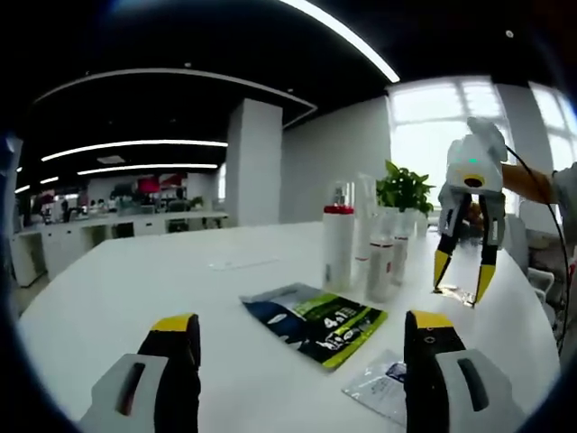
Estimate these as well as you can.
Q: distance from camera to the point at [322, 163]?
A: 318.3 cm
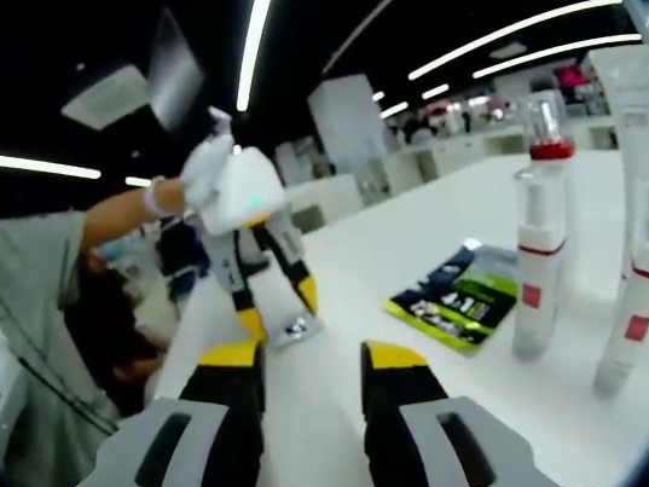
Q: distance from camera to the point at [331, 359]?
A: 20.3 cm
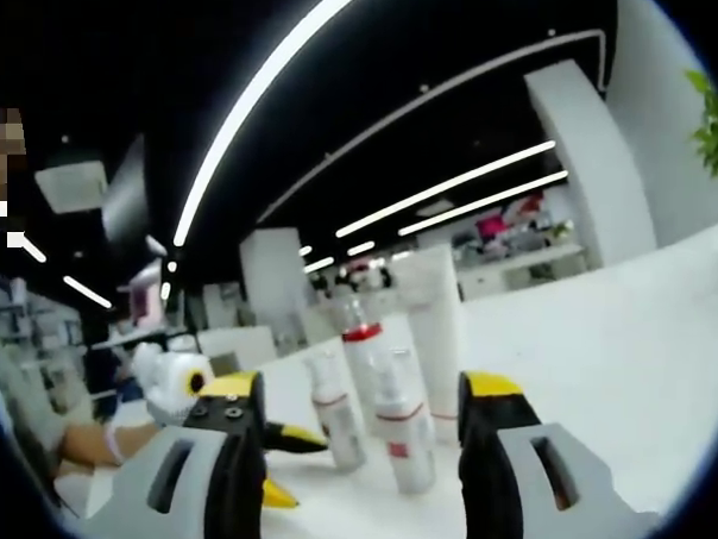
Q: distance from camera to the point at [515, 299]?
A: 69.1 cm
